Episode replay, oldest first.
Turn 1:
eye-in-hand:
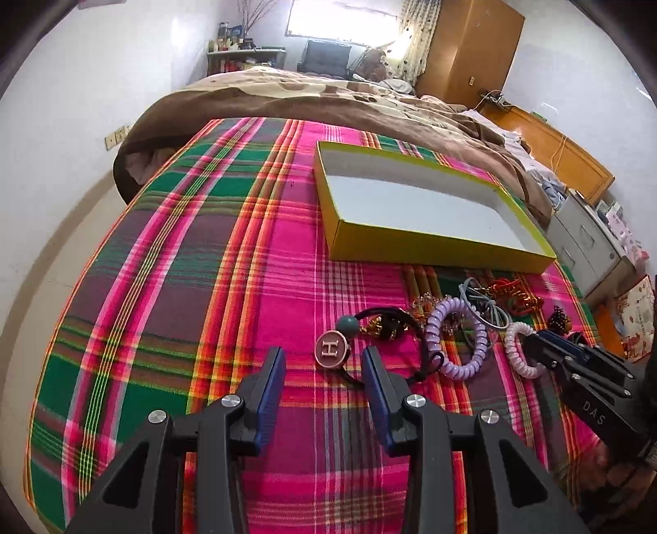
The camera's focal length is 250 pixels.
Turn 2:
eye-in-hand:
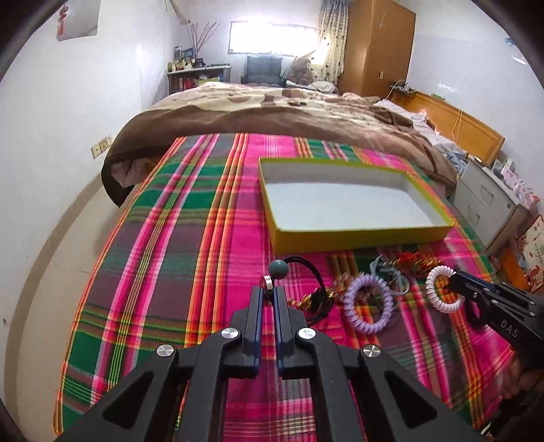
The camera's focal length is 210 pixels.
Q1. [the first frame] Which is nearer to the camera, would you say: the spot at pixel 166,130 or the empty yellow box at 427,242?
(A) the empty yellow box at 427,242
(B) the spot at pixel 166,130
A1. A

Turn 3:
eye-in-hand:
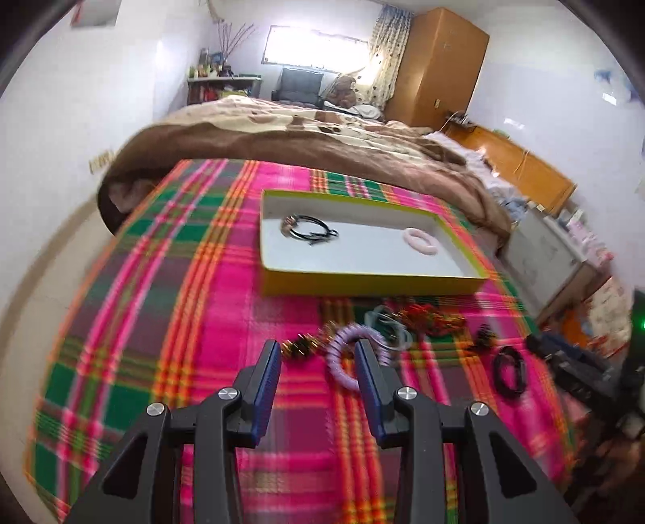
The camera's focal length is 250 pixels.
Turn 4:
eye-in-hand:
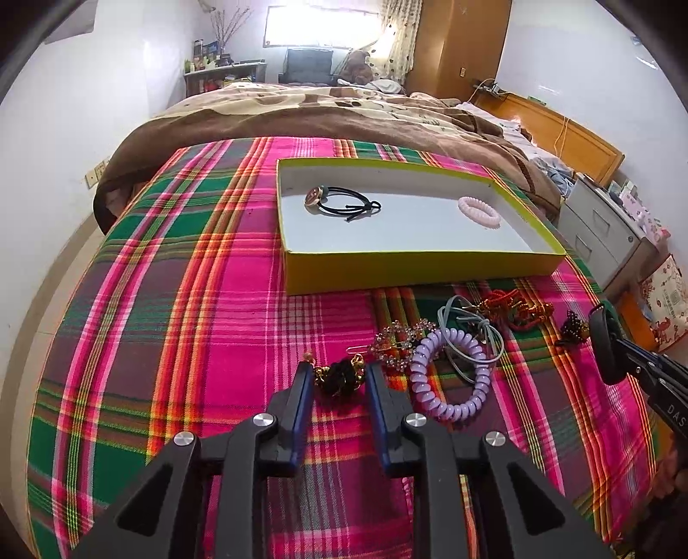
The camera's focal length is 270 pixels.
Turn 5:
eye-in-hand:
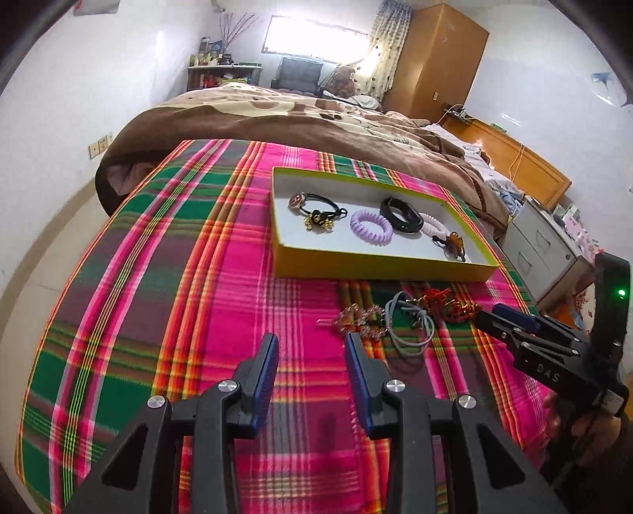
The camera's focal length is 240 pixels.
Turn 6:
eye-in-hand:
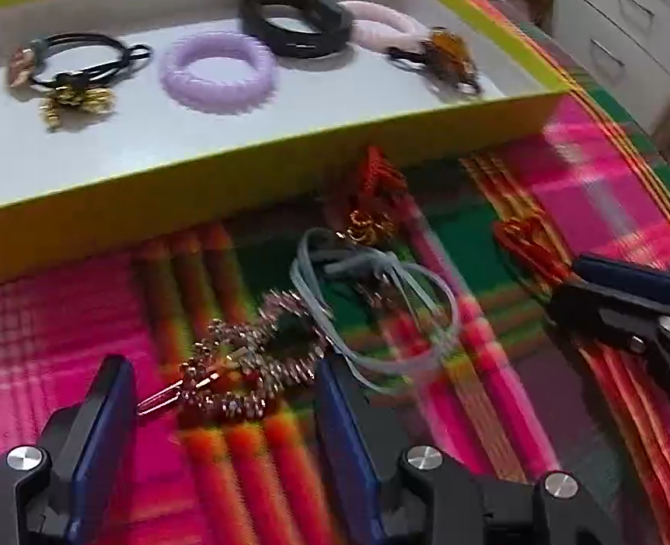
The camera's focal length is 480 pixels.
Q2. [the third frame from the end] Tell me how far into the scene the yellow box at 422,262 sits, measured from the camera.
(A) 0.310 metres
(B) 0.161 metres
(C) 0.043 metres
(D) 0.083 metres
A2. B

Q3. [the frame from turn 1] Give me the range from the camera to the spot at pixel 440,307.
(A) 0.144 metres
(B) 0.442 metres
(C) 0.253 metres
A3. A

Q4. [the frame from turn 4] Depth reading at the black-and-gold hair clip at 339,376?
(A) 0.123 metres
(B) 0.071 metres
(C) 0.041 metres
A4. A

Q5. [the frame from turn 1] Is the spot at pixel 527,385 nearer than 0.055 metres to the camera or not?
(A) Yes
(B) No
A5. B

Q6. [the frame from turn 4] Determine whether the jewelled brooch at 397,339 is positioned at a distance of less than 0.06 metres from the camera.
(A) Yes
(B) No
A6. B

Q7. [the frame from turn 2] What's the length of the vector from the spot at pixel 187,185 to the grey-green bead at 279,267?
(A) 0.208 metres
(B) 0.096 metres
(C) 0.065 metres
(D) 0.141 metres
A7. A

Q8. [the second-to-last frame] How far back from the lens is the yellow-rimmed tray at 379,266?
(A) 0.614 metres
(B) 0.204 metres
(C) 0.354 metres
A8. B

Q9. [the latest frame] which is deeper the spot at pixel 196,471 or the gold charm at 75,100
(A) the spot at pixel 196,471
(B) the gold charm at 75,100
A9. B

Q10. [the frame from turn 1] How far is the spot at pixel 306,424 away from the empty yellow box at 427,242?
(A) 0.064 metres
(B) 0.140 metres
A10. B

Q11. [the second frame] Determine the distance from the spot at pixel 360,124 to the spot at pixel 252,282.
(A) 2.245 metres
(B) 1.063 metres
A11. B

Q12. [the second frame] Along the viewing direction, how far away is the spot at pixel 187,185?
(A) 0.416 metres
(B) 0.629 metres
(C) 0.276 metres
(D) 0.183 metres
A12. C

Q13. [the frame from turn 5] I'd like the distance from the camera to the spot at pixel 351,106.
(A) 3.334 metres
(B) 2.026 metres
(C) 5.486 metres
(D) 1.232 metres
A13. D

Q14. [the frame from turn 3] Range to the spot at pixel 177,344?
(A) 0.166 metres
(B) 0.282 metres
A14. A

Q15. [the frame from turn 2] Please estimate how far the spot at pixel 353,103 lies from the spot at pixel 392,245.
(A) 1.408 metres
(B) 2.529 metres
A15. A

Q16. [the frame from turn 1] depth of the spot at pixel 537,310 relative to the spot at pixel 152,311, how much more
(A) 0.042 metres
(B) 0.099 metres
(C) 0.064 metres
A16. C

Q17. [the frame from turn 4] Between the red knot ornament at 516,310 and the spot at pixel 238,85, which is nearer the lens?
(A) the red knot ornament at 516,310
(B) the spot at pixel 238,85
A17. A

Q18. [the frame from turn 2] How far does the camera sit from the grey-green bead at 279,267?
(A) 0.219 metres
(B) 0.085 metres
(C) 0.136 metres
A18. C

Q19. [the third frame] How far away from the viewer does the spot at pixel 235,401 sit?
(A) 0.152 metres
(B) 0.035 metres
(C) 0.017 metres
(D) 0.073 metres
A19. D

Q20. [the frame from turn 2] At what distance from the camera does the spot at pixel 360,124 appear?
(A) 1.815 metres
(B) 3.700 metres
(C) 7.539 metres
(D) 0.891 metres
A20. D

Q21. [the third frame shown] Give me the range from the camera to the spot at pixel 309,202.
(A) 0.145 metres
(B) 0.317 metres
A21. B

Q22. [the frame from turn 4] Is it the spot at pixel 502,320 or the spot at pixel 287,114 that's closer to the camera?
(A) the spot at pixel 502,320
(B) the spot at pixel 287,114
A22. A

